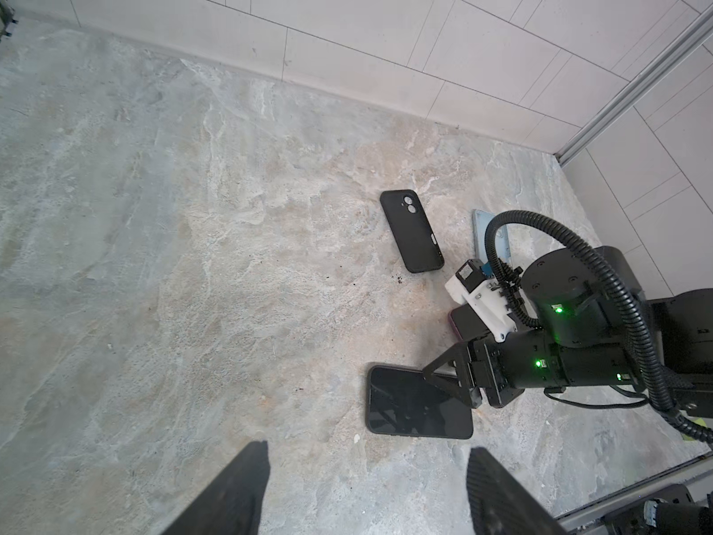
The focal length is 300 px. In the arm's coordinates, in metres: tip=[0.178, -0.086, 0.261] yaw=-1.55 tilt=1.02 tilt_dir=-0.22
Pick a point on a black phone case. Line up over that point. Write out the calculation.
Black phone case: at (411, 236)
Spot straight below the gripper: (274, 463)
Offset right in the image ≈ 0.177 m
Offset up in the image ≈ 0.308 m
Image right, in the arm's axes = (cos(yaw), sin(yaw)) = (cos(-1.55), sin(-1.55)) = (0.021, -1.000)
Image up, in the arm's axes = (-sin(yaw), cos(yaw)) = (1.000, 0.021)
Move = offset right × image right + offset up × image up = 0.177 × (0.021, -1.000) + 0.308 × (1.000, 0.021) = (0.312, -0.171) m
New position = tip + move = (0.178, -0.086) + (0.312, -0.171) = (0.490, -0.257) m
Length of the move = √(0.312² + (-0.171)²) = 0.356 m
Lined up to begin with (within 0.02 m)? 0.356 ≥ 0.02, so no
